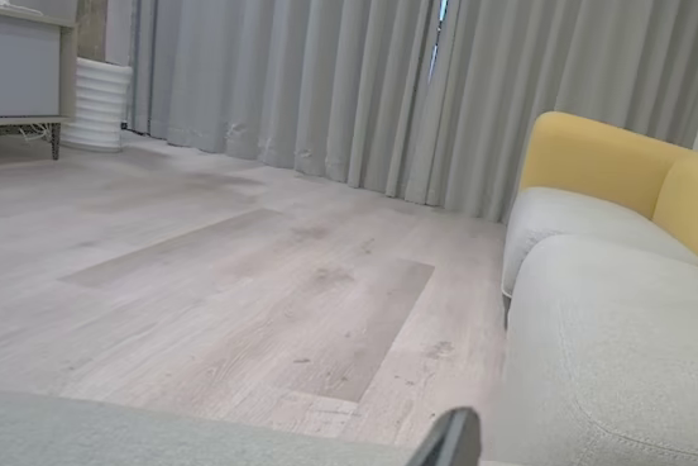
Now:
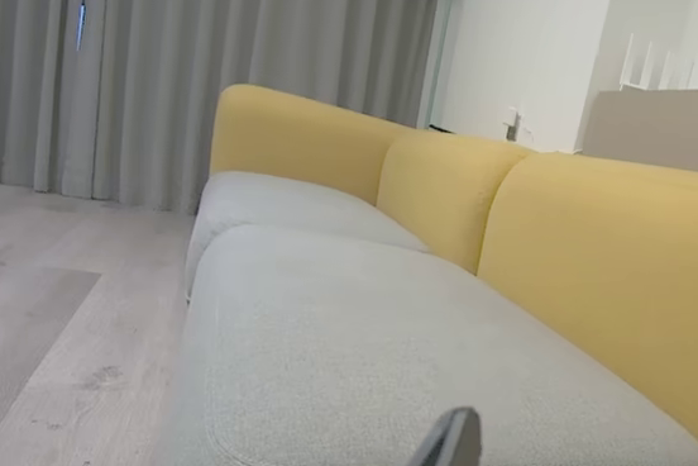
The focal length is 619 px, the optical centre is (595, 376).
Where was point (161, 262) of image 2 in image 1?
[476, 261]
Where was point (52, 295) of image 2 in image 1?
[402, 281]
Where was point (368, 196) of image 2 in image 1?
[647, 213]
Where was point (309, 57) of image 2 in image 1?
[606, 87]
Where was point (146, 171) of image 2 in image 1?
[466, 183]
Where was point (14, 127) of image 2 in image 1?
[377, 144]
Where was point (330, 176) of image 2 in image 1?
[616, 193]
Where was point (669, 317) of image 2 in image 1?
out of view
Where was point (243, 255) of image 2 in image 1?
[566, 260]
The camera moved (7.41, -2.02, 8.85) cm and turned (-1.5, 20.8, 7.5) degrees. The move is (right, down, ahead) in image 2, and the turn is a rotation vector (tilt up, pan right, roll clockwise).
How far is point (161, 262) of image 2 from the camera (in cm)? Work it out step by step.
In image 1: (476, 261)
Lens distortion: too large to triangulate
Depth by eye ≈ 211.2 cm
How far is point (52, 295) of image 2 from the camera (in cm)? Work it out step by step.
In image 1: (402, 281)
Lens distortion: too large to triangulate
Depth by eye ≈ 155.7 cm
